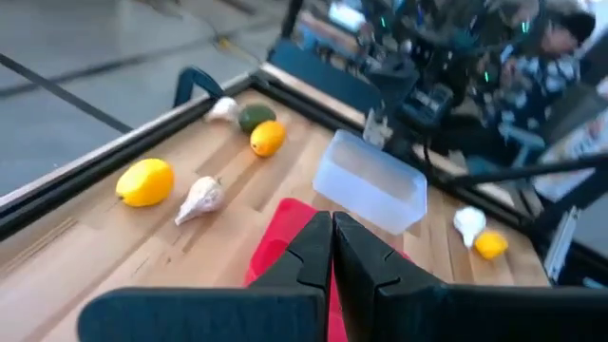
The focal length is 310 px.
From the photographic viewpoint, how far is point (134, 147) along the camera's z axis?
16.30 inches

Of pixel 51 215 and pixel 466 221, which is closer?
pixel 51 215

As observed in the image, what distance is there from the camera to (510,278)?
1.792ft

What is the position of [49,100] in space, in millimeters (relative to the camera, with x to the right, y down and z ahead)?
(-1389, -399, 1651)

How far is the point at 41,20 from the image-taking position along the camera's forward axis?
7.284 ft

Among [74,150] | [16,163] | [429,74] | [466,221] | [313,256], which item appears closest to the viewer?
[313,256]

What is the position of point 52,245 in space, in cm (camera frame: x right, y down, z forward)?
(-24.5, 7.0, 29.5)

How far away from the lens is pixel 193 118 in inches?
20.56

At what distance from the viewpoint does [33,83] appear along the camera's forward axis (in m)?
1.696

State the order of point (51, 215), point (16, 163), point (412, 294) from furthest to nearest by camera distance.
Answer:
point (16, 163) > point (51, 215) > point (412, 294)

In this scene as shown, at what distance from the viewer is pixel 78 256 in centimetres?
29.6

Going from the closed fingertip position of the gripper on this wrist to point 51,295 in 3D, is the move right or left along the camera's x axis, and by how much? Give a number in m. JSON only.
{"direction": "left", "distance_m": 0.231}

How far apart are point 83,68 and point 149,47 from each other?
68.0cm

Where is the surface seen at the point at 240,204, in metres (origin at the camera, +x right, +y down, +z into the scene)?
(-0.091, 0.043, 0.431)

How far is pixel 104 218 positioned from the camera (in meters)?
0.334

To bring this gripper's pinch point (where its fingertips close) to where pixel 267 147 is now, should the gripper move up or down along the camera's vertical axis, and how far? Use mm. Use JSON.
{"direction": "up", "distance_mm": 63}

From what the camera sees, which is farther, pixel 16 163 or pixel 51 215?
pixel 16 163

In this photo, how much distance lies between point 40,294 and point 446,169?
787mm

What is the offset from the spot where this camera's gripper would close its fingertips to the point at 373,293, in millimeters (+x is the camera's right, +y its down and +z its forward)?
(3, 4, -49)

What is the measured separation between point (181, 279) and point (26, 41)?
8.288ft

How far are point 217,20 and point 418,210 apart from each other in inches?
151.05

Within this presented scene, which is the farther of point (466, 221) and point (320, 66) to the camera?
point (320, 66)

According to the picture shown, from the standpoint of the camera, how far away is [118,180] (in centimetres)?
37.9

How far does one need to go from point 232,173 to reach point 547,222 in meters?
0.670

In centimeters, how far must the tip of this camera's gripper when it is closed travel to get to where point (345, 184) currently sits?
38.6

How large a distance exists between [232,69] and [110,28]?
3.372ft

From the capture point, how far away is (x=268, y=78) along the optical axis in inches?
29.04
